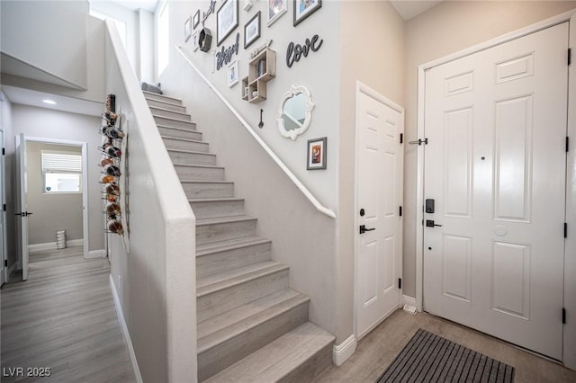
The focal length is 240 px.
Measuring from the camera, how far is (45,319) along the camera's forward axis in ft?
7.48

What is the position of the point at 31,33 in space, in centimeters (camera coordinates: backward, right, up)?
(-266, -290, 178)

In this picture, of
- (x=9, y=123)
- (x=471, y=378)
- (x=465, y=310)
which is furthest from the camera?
(x=9, y=123)

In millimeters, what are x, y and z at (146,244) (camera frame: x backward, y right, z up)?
(-1191, -717, -271)

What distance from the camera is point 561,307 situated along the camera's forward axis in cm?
168

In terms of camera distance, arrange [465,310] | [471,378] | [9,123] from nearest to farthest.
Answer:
[471,378] → [465,310] → [9,123]

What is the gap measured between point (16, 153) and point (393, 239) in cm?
525

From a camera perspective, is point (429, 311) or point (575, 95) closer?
point (575, 95)

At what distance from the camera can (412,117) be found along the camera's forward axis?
2.38 meters

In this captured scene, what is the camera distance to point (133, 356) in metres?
1.65

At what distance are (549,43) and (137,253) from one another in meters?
3.15

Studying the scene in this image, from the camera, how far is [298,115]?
197 cm

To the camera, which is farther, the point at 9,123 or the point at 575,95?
the point at 9,123

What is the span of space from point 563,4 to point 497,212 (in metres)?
1.52

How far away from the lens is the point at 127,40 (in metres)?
5.51

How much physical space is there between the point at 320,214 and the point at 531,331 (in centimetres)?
184

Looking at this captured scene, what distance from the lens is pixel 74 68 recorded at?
10.1 feet

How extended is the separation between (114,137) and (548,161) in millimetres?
3251

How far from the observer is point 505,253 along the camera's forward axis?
6.22 feet

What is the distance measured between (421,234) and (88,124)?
552 centimetres

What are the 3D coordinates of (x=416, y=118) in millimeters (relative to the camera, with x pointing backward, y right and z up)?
(-2352, 1280, 732)

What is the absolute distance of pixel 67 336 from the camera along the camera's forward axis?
2.03m

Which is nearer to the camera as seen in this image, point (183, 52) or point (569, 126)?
point (569, 126)
